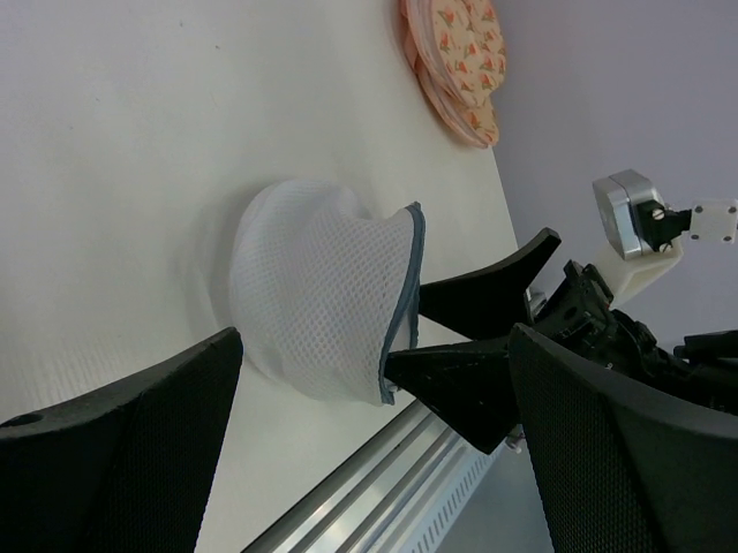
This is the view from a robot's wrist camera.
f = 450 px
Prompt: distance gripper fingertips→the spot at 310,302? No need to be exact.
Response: approximately 13 cm

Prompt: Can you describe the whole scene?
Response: A white mesh fabric item with a darker trimmed edge lies on a pale surface, with the black jaws of another gripper at its edge. Two dark fingers reach in from the lower corners, and patterned rounded items sit near the top. Metal rails run along the surface's edge near the bottom.

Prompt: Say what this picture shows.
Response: A close-up robot camera view shows black gripper jaws next to a mesh fabric item on a pale flat surface.

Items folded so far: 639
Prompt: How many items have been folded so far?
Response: 639 items

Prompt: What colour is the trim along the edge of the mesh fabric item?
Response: Dark grey-blue

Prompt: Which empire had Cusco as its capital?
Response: The Inca Empire

